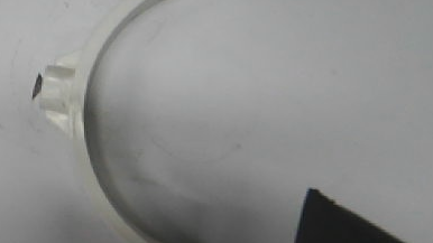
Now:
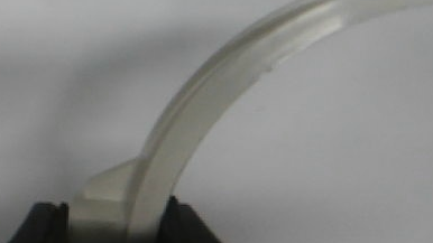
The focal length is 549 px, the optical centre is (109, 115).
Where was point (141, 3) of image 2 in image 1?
out of view
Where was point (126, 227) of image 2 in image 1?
moved
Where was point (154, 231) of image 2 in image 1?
moved
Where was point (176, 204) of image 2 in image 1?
on the gripper
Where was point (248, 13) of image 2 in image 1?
out of view
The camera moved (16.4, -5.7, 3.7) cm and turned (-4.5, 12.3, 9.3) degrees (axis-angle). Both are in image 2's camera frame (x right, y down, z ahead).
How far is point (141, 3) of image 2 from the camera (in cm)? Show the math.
In image 1: out of view, so can't triangulate
Estimated depth ≈ 22.7 cm
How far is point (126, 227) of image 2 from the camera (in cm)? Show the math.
In image 1: it moved, so can't triangulate
Estimated depth ≈ 11.7 cm
